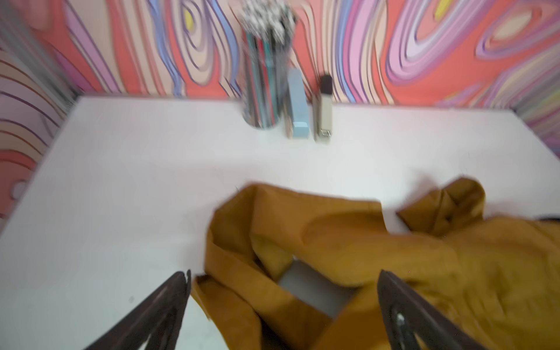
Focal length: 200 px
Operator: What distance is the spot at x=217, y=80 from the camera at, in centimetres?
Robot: 43.2 centimetres
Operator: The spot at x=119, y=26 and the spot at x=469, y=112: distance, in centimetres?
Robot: 84.6 centimetres
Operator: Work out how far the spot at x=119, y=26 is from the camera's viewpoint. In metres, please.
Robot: 0.334 metres
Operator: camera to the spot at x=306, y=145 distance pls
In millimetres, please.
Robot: 410 millimetres
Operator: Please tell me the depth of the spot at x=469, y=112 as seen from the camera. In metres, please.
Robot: 0.557 metres
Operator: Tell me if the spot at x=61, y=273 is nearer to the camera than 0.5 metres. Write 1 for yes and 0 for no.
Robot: 1
